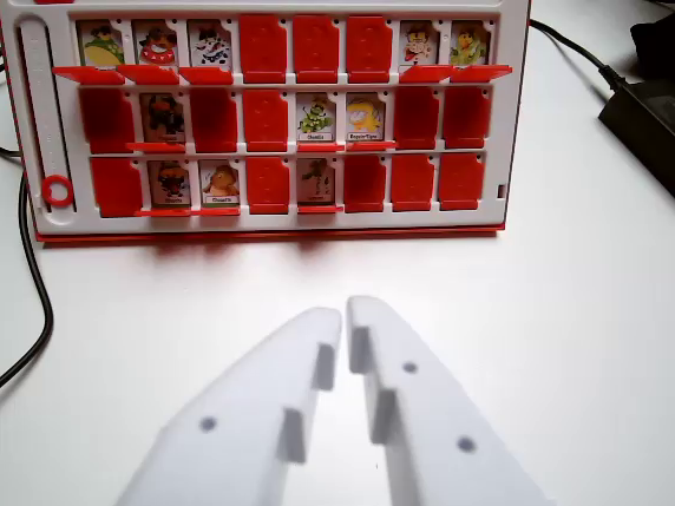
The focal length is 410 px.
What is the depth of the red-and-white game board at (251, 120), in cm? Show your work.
Actual size ≈ 30.6 cm
Edges: (18, 120), (516, 120)
Apparent size = 516 - 18 = 498 px
Depth = focal length × actual size / apparent size = 410 × 30.6 / 498 = 25.2 cm
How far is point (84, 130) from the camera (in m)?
0.248
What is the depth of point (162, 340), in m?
0.240
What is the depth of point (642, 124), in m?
0.318
